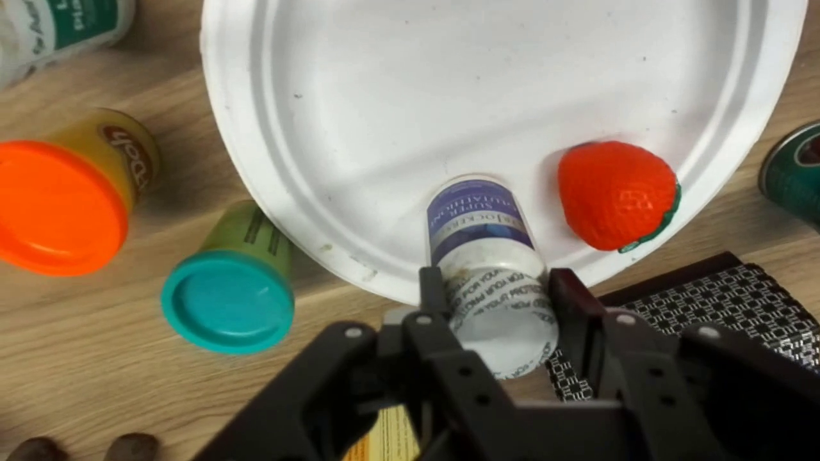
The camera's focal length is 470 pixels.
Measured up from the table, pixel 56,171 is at 2.1 in.
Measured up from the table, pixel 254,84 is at 0.8 in.
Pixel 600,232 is 1.6 in above the table.
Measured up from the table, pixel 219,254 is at 2.1 in.
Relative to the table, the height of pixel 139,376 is 0.0 in.
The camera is 7.7 in above the table.
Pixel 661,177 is 1.5 in above the table.
